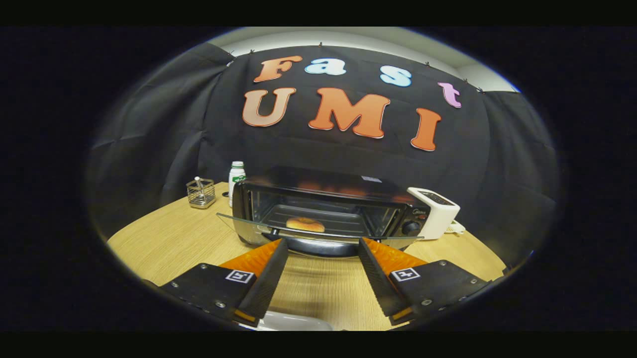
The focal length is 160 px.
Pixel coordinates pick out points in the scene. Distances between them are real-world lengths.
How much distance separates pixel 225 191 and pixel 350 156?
583mm

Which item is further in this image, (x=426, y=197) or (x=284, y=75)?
(x=284, y=75)

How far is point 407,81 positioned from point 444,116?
268 millimetres

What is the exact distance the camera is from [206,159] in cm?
77.0

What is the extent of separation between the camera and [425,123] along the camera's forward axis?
23.09 inches

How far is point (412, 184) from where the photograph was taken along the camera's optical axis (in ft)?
2.25

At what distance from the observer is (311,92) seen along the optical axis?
0.61m

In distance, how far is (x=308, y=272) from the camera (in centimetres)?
27.1

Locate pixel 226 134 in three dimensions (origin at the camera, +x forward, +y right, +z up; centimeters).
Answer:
(71.6, -52.5, 29.1)

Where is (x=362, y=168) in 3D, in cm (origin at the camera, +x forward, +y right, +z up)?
(69.2, 17.4, 6.9)

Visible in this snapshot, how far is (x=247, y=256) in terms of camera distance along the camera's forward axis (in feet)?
0.35

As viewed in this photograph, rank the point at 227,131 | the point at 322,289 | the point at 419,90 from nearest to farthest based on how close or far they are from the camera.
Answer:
the point at 322,289
the point at 419,90
the point at 227,131

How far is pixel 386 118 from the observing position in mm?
610

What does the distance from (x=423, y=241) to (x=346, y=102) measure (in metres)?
0.68

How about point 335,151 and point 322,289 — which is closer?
point 322,289

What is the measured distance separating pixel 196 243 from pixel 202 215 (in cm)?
16.1

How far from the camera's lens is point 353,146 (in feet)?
2.20
